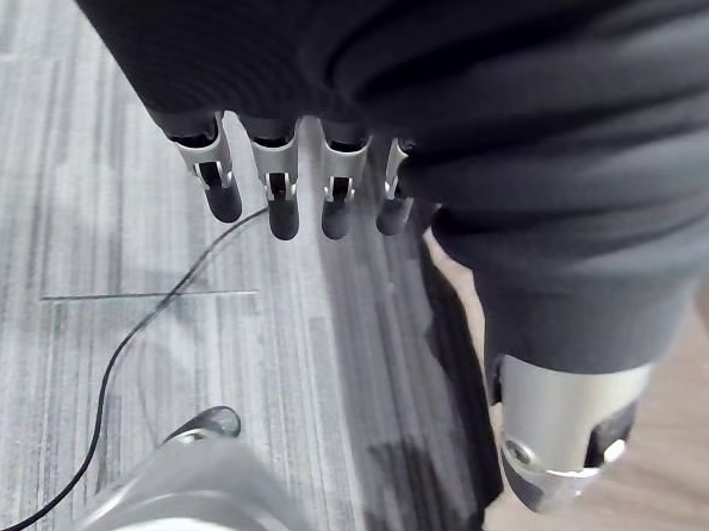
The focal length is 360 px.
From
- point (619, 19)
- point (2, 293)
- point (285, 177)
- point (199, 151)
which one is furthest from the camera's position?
point (2, 293)

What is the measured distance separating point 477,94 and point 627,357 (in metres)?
0.049

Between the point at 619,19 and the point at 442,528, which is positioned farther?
the point at 442,528

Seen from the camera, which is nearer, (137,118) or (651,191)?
(651,191)

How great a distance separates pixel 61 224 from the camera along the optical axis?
560mm

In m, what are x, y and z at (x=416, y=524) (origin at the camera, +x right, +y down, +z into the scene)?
(0.093, 0.389, 0.522)

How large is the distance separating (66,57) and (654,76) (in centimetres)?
91.3

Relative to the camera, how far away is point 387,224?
0.565ft

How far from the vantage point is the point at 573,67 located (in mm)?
44

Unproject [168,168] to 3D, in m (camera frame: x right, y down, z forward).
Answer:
(-0.324, -0.168, 0.639)

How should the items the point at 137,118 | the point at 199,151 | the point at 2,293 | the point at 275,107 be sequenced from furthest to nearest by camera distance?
the point at 137,118 > the point at 2,293 > the point at 199,151 > the point at 275,107

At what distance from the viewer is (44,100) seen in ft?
2.065

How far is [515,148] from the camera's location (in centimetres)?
5.3

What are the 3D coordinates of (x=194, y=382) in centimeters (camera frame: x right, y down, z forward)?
(-23.4, 17.3, 52.2)

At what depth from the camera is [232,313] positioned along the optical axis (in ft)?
1.883

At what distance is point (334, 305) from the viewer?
2.044ft

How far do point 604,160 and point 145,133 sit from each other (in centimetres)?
75.9

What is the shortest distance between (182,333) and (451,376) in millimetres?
446

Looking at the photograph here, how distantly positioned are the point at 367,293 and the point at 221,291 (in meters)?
0.249

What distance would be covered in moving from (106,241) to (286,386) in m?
0.361

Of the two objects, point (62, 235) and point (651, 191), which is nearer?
point (651, 191)

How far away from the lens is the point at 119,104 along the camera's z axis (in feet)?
2.175

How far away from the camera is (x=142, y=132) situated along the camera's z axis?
0.653m
